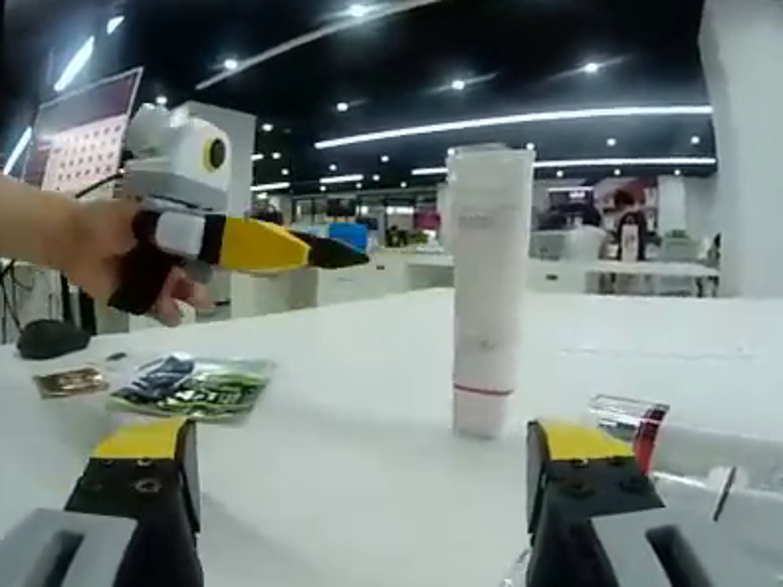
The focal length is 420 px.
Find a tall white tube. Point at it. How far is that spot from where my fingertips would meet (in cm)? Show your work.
Where the fingertips would meet: at (395, 415), depth ≈ 12.8 cm
Tall white tube: at (492, 175), depth ≈ 25.5 cm
Forward = object depth - fingertip depth = 25.5 - 12.8 = 12.7 cm
Right of the fingertips ≈ 7.2 cm
Down from the fingertips ≈ -9.9 cm
Total distance = sqrt(forward^2 + right^2 + down^2) = sqrt(12.7^2 + 7.2^2 + (-9.9)^2) = 17.6 cm
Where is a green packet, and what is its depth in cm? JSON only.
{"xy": [201, 387], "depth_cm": 32.3}
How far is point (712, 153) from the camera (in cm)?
393.4
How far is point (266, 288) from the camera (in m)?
3.70
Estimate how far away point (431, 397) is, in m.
0.33
